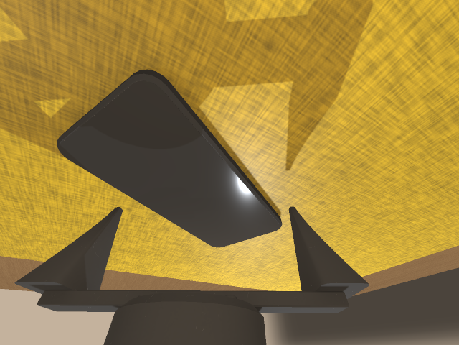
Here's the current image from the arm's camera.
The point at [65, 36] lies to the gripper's left.
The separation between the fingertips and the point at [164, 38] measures 4 inches.
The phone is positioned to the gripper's left.
